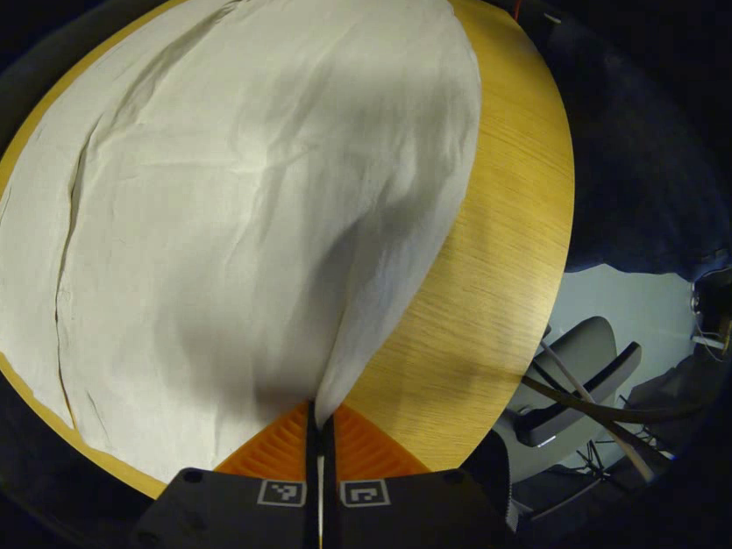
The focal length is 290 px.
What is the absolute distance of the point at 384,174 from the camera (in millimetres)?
120

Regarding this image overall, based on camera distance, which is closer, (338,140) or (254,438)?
(254,438)

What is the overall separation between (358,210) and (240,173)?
0.059 meters

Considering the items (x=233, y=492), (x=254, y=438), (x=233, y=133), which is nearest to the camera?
(x=233, y=492)

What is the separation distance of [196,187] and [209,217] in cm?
2.1

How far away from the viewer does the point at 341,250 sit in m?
0.121

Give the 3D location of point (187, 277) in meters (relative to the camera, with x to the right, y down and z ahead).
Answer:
(-0.085, 0.001, 0.115)

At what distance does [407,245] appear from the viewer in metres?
0.120

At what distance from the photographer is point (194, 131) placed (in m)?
0.109

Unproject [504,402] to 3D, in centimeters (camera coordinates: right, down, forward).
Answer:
(8.0, 7.7, 12.7)

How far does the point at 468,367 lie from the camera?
0.126 m

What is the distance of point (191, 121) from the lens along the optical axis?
0.108 meters

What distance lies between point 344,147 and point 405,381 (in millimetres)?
128

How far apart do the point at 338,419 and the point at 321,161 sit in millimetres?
133

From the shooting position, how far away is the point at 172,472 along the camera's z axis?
0.118 m

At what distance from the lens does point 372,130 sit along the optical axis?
0.119 meters

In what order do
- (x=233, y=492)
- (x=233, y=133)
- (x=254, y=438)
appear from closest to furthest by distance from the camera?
(x=233, y=492) < (x=254, y=438) < (x=233, y=133)

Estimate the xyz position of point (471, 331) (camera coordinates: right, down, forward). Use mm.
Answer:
(51, 30, 126)

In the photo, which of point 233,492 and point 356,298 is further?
point 356,298

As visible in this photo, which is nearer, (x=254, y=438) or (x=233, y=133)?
(x=254, y=438)

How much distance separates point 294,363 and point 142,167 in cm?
14.7

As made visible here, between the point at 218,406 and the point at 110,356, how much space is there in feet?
0.267

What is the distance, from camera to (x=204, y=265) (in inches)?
4.55
